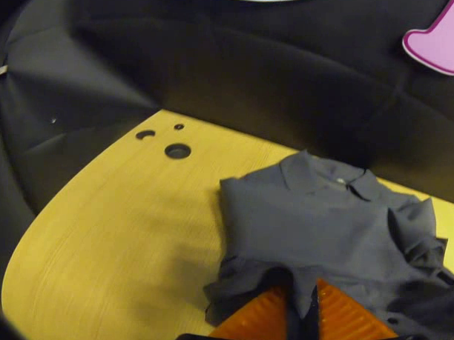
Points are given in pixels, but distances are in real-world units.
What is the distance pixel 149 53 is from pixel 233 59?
183 millimetres

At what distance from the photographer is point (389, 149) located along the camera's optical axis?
37.9cm

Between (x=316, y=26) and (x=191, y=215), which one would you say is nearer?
(x=316, y=26)

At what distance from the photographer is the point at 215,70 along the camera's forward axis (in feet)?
1.294

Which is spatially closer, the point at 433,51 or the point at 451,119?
the point at 433,51

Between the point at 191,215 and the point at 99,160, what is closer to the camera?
the point at 191,215

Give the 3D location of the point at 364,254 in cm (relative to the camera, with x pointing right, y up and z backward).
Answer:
(18.9, -14.1, -27.7)

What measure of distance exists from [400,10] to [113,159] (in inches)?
22.47

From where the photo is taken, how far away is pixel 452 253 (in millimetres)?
305

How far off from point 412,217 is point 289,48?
0.395 m

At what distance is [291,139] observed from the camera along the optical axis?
46.8 cm

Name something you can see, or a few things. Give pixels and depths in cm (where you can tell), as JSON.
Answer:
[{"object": "wooden table", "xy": [112, 239], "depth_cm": 30.6}, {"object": "grey collared shirt", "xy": [321, 224]}]

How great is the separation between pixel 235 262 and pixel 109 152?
37.7cm

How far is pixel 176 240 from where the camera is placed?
0.320 meters

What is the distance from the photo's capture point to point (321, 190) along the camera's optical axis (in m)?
0.406

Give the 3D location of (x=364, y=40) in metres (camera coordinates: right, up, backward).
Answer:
(0.174, 0.216, -0.248)

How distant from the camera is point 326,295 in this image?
0.104 meters

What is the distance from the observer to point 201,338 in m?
0.073
